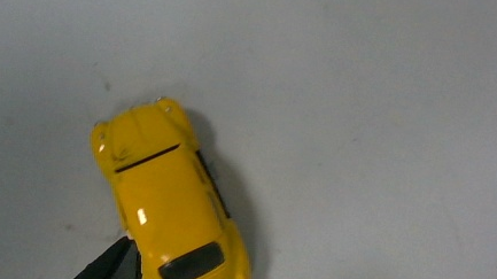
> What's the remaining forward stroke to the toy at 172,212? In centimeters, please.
6.8 centimeters
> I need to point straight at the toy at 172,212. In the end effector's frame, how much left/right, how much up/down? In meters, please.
Left by 0.046 meters, down by 0.047 meters
